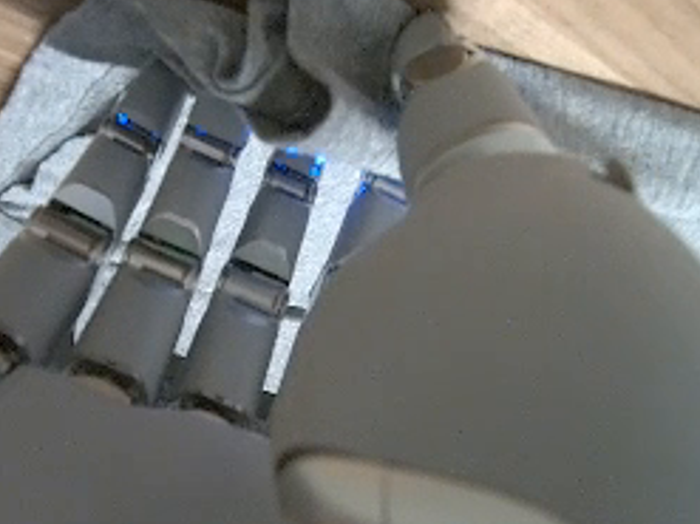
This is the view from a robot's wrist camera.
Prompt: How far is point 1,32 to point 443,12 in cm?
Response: Around 9.5 centimeters, point to point.

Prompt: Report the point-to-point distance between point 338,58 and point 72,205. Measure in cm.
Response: Close to 5.2 centimeters.

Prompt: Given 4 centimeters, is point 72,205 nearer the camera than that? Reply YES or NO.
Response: NO

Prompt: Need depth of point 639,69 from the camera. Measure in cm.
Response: 12.8 centimeters, roughly.

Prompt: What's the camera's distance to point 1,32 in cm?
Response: Roughly 12.9 centimeters.

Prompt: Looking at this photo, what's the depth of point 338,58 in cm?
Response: Looks like 11.0 centimeters.

